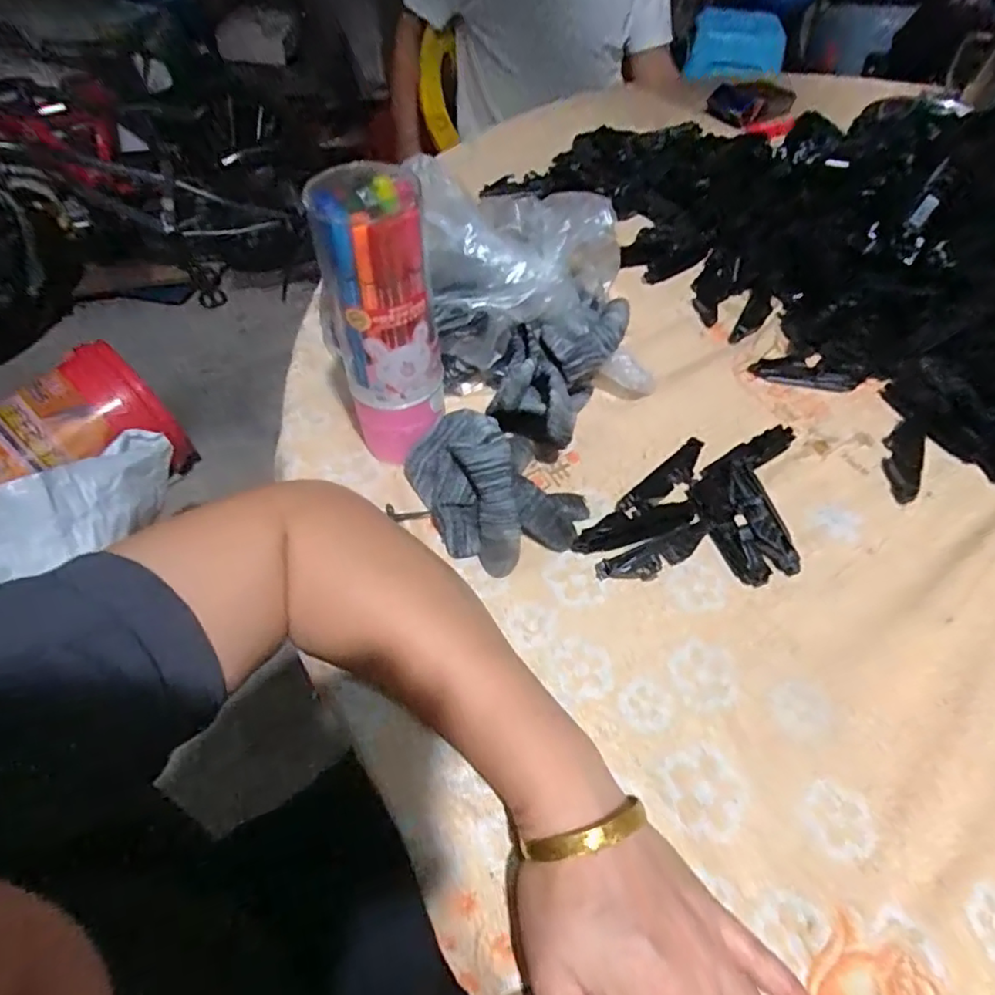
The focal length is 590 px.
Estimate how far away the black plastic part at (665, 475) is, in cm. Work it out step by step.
Opposite edges: (623, 512), (703, 443)
Real size ≈ 7.1 cm
Apparent size = √((703 - 623)² + (512 - 443)²) = 106 px
Distance = focal length × real size / apparent size = 590 × 7.1 / 106 = 39.5 cm
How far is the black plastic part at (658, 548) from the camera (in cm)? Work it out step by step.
Opposite edges: (597, 577), (707, 529)
Real size ≈ 7.4 cm
Apparent size = √((707 - 597)² + (577 - 529)²) = 120 px
Distance = focal length × real size / apparent size = 590 × 7.4 / 120 = 36.4 cm
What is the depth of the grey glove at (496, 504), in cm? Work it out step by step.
Opposite edges: (438, 421), (569, 549)
Real size ≈ 11.5 cm
Apparent size = √((569 - 438)² + (549 - 421)²) = 183 px
Distance = focal length × real size / apparent size = 590 × 11.5 / 183 = 37.1 cm
